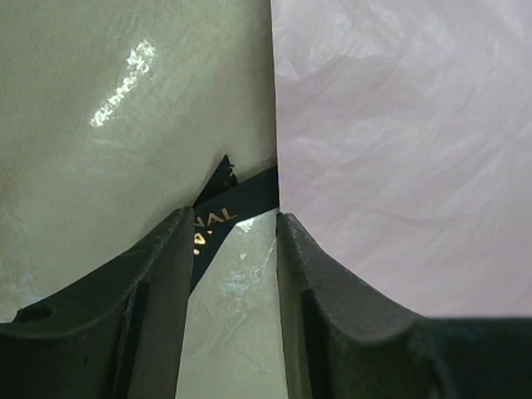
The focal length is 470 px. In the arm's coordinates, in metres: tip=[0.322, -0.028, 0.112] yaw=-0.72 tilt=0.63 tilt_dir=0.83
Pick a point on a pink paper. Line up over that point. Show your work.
Pink paper: at (455, 0)
Going straight down, the gripper lands at: (238, 149)
Error right in the picture ≈ 0.103 m
Error up in the picture ≈ 0.075 m
Picture right, in the arm's axes = (cos(yaw), sin(yaw)) = (cos(-0.72), sin(-0.72)) = (0.752, -0.659)
Picture up, in the arm's axes = (-sin(yaw), cos(yaw)) = (0.659, 0.752)
Move = error right × picture right + error up × picture up = 0.103 × (0.752, -0.659) + 0.075 × (0.659, 0.752) = (0.127, -0.011) m
Goal = tip + move = (0.322, -0.028) + (0.127, -0.011) = (0.449, -0.039) m
Length of the move = √(0.127² + (-0.011)²) = 0.127 m
Lined up before the move (within 0.02 m)? 0.127 ≥ 0.02, so no
